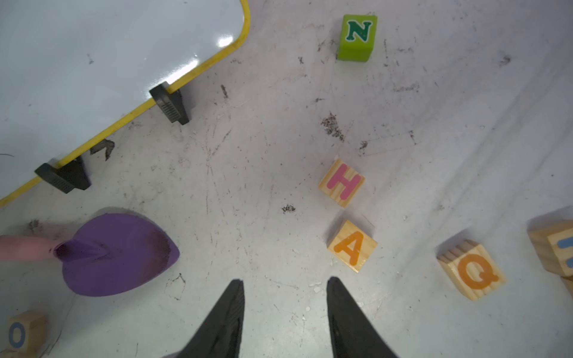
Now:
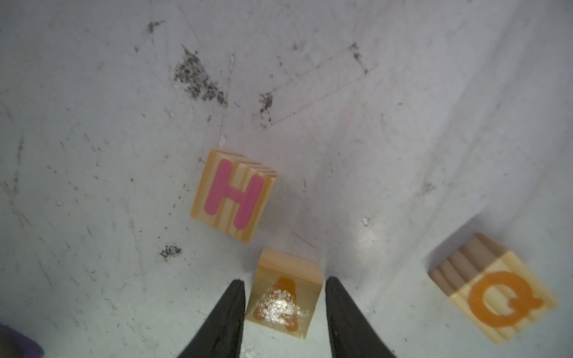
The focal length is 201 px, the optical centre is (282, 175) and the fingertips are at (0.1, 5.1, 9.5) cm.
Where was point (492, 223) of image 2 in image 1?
[474, 235]
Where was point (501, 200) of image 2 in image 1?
[479, 224]
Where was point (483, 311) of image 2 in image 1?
[465, 276]
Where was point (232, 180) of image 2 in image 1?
[345, 174]
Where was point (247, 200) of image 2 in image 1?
[350, 186]
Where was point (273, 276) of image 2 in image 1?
[353, 229]
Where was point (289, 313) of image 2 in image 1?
[354, 254]
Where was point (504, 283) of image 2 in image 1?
[477, 262]
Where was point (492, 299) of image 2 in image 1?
[471, 270]
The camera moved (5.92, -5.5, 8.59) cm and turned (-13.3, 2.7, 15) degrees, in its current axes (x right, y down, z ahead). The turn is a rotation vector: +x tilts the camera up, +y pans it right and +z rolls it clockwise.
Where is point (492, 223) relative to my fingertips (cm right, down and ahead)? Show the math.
In image 1: (474, 235)
Lens distortion: small
With the camera's turn undone = (474, 235) rotated by (13.3, -2.7, -15) degrees = (457, 139)
Shift in y = 139 - 223 = -84 px
Pixels from centre = 139 - 175 = -36 px
Depth = (focal length * move down - pixels from centre * move ahead) / shift = (201 * (-5.5) - (-36) * 8.59) / (-84) = (-1105.5 - (-309.24)) / (-84) = -796.26 / (-84) = 9.5 cm
Right of the camera ~ 10.0 cm
Down from the camera ~ 2.1 cm
From the fingertips = (right, down, depth) - fingertips = (10.0, 2.1, 9.5) - (0.1, 5.1, 9.5) = (9.9, -3.0, 0.0) cm
Is that point where the fingertips would close? no
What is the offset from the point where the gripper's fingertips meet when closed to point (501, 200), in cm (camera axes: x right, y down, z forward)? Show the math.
In image 1: (479, 224)
Lens distortion: small
With the camera's turn undone = (479, 224) rotated by (13.3, -2.7, -15) degrees = (461, 127)
Shift in y = 127 - 200 = -73 px
Pixels from centre = 127 - 175 = -48 px
Depth = (focal length * move down - pixels from centre * move ahead) / shift = (201 * (-5.5) - (-48) * 8.59) / (-73) = (-1105.5 - (-412.32)) / (-73) = -693.18 / (-73) = 9.5 cm
Right of the camera = (x - centre x) * depth / focal length = (501 - 282) * 9.5 / 201 = 10.4 cm
Down from the camera = (y - centre y) * depth / focal length = (200 - 175) * 9.5 / 201 = 1.2 cm
From the fingertips = (right, down, depth) - fingertips = (10.4, 1.2, 9.5) - (0.1, 5.1, 9.5) = (10.3, -3.9, 0.0) cm
Is that point where the fingertips would close? no
